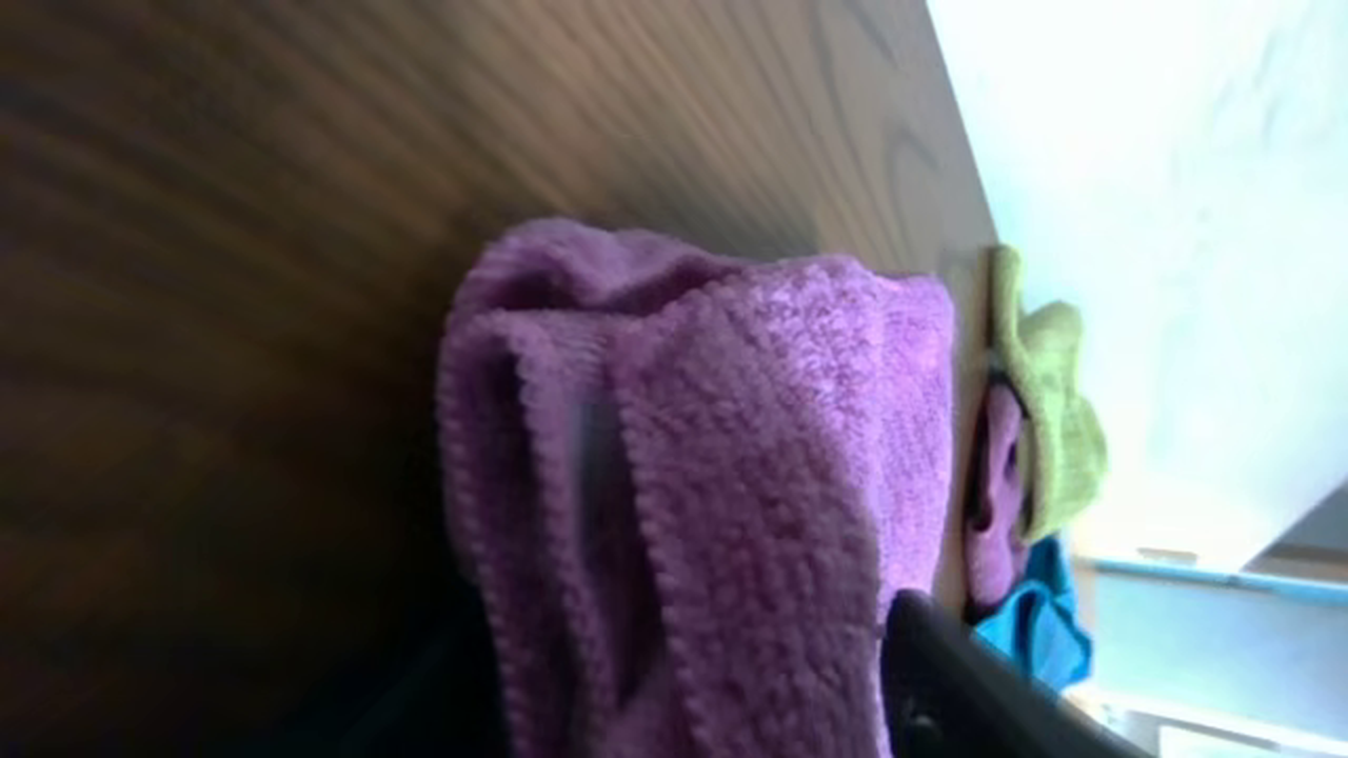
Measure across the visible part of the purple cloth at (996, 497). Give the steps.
Real size ≈ 14.6 cm
Endpoints: (996, 384), (996, 607)
Size in pixels = 607 - 384 = 223 px
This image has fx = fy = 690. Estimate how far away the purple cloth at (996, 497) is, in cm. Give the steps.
Depth = focal length × real size / size in pixels = 690 × 14.6 / 223 = 45.2 cm
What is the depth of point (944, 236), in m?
0.362
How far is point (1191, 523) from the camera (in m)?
1.337
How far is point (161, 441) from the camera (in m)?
0.066
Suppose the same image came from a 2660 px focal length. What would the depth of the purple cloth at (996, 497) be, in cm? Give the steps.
Depth = focal length × real size / size in pixels = 2660 × 14.6 / 223 = 174.2 cm
